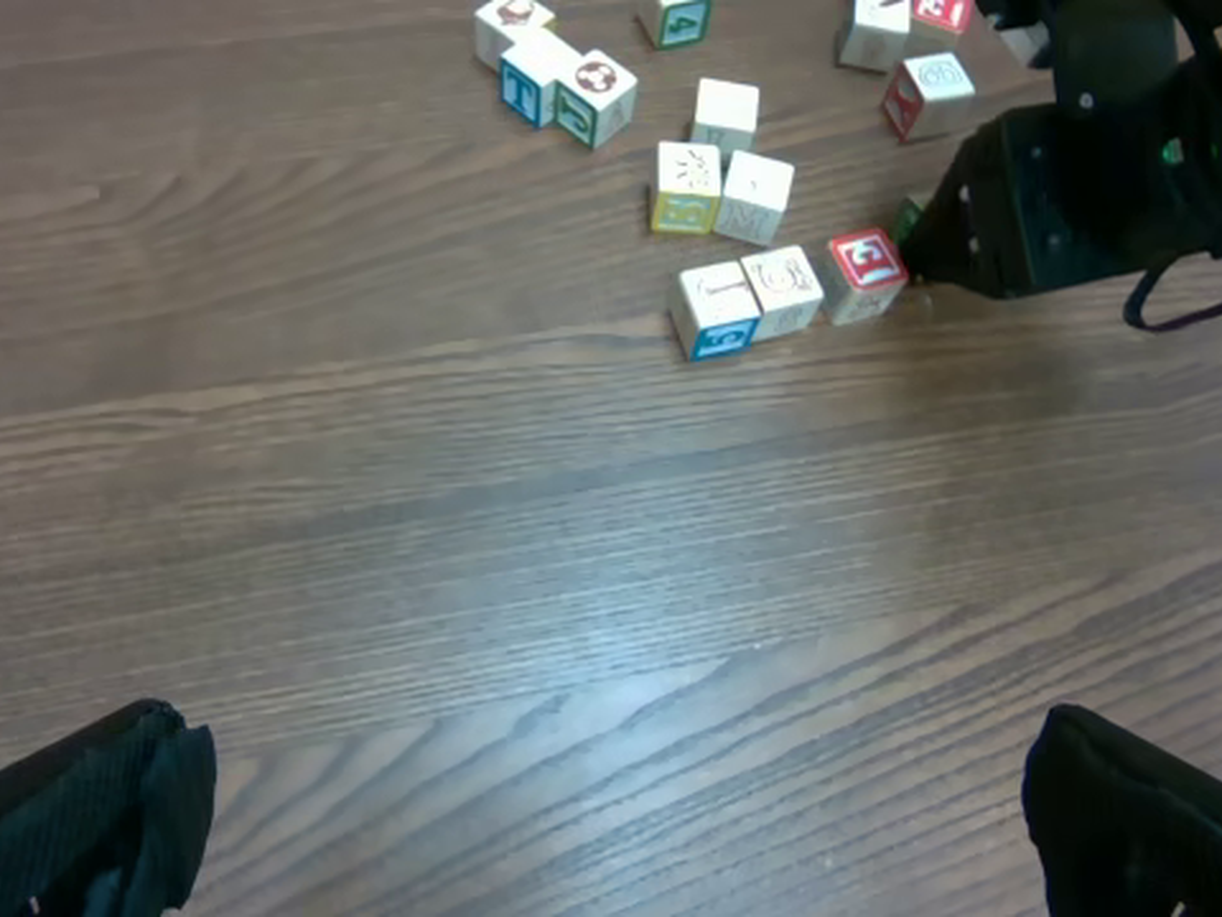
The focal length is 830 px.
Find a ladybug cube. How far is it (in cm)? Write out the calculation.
Location: (596, 98)
Opposite edges: (565, 130), (625, 71)
Apparent size = √((625 − 565)² + (130 − 71)²) = 84 px
Actual size ≈ 4.1 cm
Distance = focal length × actual size ÷ apparent size = 830 × 4.1 ÷ 84 = 40.5 cm
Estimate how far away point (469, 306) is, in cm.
39.0
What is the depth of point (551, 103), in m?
0.423
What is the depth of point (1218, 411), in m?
0.401
